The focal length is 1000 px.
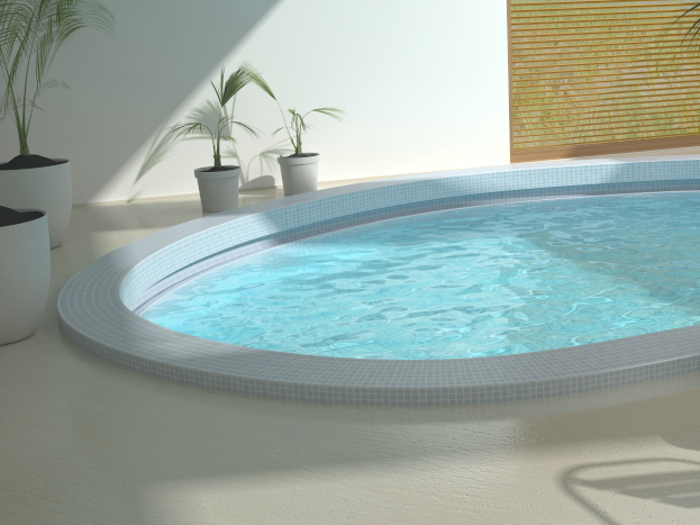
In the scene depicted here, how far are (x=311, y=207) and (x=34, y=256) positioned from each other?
378 centimetres

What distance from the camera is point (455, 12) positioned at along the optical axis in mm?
10205

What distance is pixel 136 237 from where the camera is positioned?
26.1 feet

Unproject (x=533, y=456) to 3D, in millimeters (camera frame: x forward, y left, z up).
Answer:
(3605, -662, -701)

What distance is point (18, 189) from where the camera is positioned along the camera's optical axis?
7364 millimetres

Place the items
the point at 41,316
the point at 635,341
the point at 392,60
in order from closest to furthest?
the point at 635,341 < the point at 41,316 < the point at 392,60

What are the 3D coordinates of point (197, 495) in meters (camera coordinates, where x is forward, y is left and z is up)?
(3.49, 0.52, -0.79)

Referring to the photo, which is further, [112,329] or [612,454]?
[112,329]

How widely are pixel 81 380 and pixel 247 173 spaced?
5441mm

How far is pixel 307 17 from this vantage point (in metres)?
9.80

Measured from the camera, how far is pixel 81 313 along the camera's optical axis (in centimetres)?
556

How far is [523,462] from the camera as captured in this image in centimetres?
357

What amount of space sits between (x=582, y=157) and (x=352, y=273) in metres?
4.49

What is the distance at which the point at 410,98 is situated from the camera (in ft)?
33.7

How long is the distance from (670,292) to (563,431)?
3017mm

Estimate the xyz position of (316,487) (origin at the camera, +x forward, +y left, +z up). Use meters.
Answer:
(3.48, 0.11, -0.77)

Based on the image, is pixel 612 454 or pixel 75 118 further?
pixel 75 118

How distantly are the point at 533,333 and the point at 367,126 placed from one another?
4813mm

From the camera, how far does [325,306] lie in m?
6.66

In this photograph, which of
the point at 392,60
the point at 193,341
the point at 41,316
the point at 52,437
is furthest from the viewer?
the point at 392,60

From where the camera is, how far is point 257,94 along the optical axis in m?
9.82

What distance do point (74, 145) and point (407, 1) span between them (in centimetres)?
358

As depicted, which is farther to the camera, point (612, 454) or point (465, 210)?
point (465, 210)
